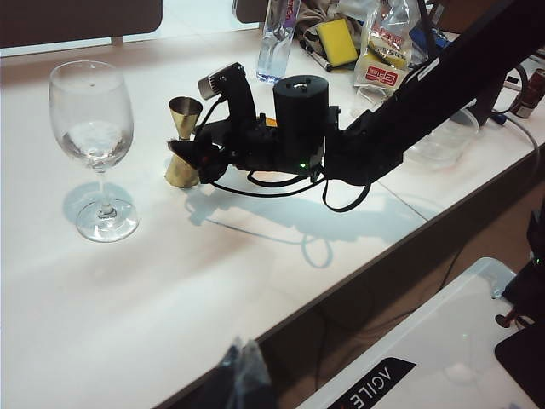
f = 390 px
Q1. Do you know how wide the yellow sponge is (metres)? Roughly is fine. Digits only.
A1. 0.07

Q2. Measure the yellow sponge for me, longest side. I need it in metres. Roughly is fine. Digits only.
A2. 0.10

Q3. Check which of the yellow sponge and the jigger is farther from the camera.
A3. yellow sponge

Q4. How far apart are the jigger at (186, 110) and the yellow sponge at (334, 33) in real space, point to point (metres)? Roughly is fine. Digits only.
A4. 0.58

